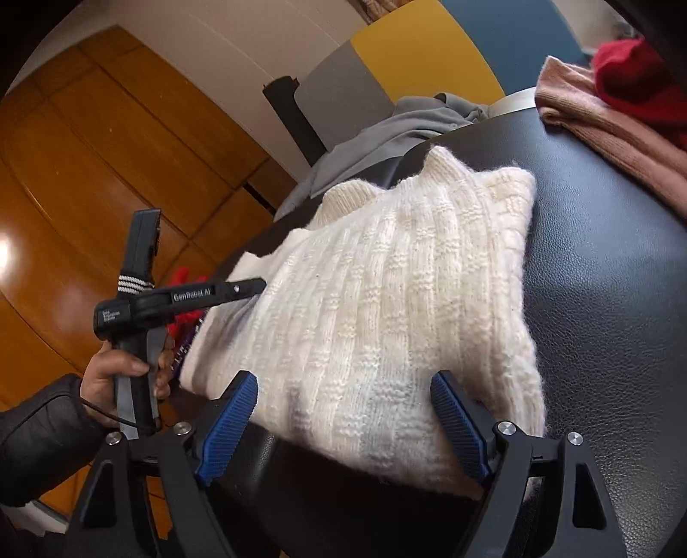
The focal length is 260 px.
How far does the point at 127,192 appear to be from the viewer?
867mm

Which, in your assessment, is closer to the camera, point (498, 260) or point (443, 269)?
point (498, 260)

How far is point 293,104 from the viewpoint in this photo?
973 mm

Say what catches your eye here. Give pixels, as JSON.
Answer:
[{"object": "black leather-textured bench", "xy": [601, 279]}]

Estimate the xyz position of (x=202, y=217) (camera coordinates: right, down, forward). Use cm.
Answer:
(-69.4, -41.8, 114.2)

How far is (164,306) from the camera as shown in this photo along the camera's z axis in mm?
174

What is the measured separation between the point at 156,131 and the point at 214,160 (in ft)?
1.338

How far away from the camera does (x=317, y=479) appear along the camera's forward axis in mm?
149

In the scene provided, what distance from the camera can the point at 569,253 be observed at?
4.80 inches

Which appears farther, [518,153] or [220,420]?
[518,153]

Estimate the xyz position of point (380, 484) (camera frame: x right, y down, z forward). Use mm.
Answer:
(21, 103, 123)

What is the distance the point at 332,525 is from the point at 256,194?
59.53 inches

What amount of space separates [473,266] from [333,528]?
0.562 ft

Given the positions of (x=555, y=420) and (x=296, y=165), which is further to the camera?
(x=296, y=165)

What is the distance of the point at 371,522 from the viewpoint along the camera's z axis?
10.8 centimetres

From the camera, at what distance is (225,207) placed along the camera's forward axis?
48.11 inches

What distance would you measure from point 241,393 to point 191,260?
1.226 metres

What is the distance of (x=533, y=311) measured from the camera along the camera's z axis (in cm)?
12.4
